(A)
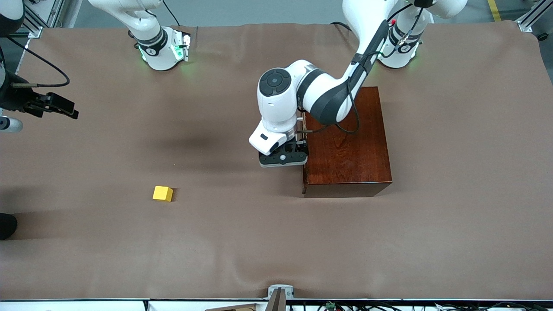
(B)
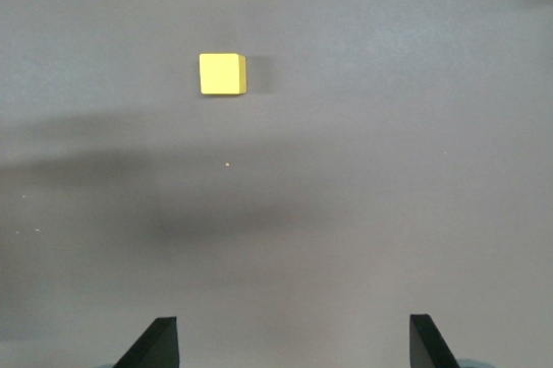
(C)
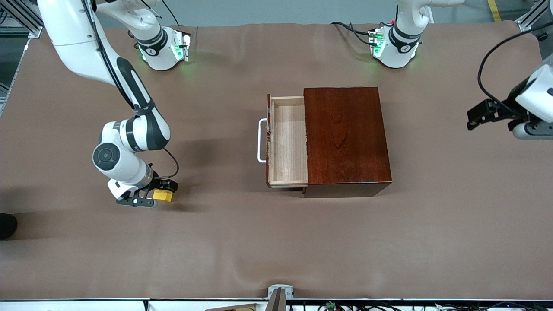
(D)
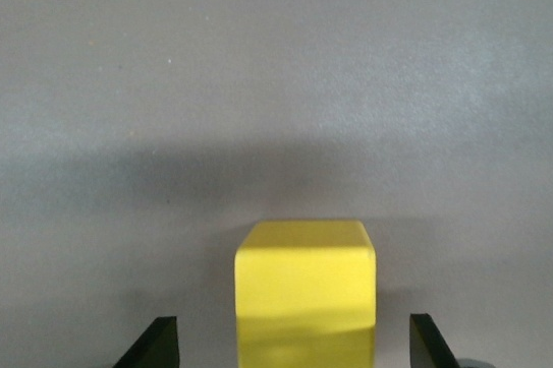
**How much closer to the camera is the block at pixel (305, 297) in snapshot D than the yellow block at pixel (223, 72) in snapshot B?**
35.2 centimetres

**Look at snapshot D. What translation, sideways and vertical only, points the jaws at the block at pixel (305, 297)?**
0.6 centimetres right, 2.1 centimetres up

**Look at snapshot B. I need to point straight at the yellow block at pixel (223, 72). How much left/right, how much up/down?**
10.6 centimetres left, 15.4 centimetres up

